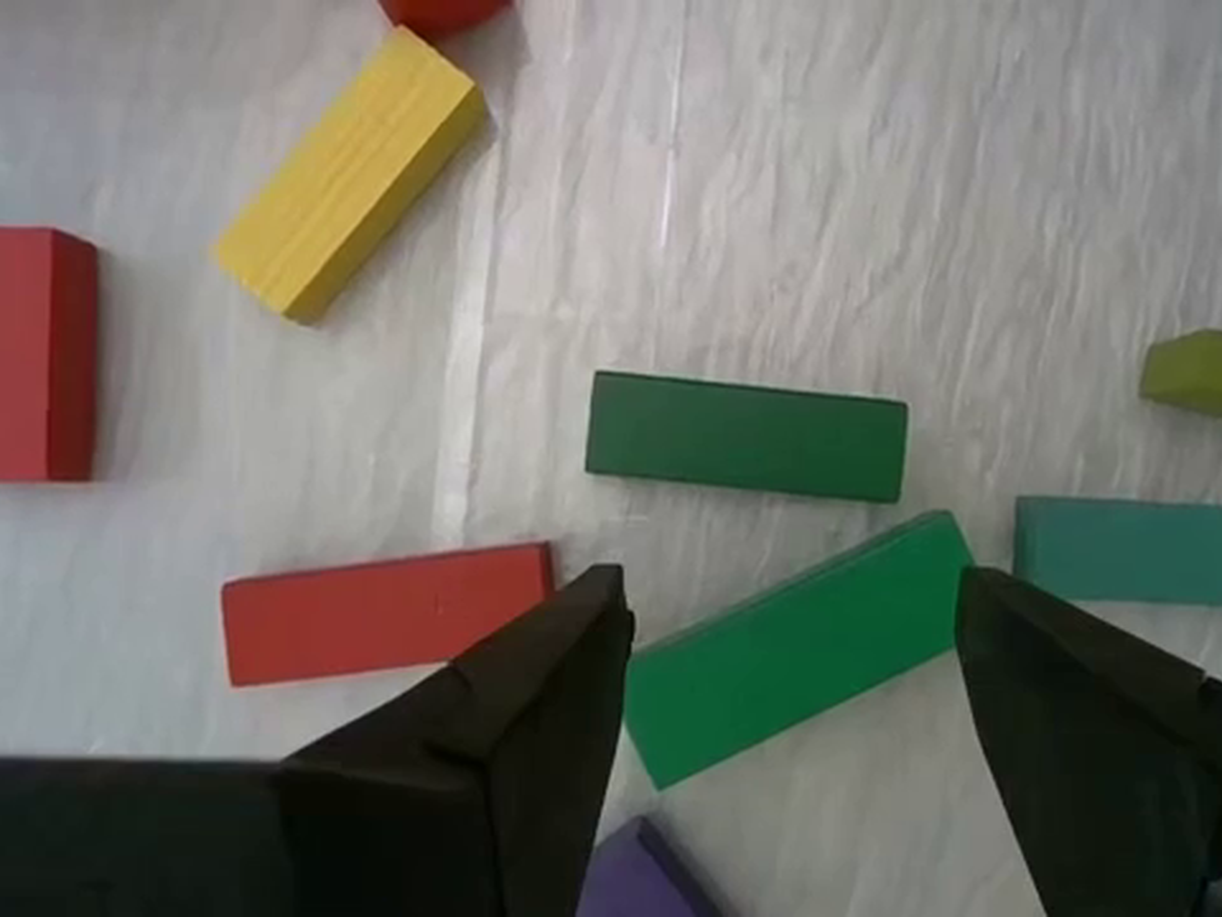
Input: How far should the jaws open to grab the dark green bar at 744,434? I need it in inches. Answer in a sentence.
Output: A grasp on the dark green bar at 744,434 requires a jaw opening of about 0.9 inches.
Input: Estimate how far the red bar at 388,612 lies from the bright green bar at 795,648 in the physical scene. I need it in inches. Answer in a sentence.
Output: distance from the bright green bar at 795,648 to the red bar at 388,612 is roughly 3.7 inches
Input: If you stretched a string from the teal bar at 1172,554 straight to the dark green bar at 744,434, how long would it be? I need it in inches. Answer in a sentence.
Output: From the teal bar at 1172,554 to the dark green bar at 744,434 it is 4.1 inches.
